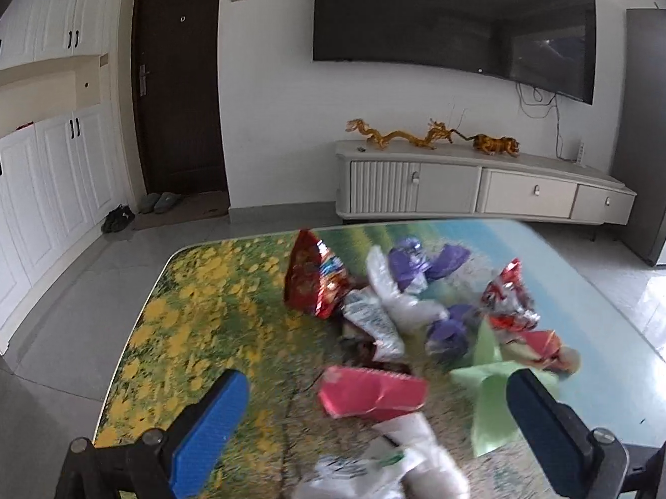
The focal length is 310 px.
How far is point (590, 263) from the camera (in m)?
1.348
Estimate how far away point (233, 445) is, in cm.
18.0
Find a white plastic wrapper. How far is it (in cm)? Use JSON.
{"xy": [411, 314], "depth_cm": 26.1}
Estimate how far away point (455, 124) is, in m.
1.384
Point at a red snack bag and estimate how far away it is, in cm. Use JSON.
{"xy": [316, 278], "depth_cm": 27.1}
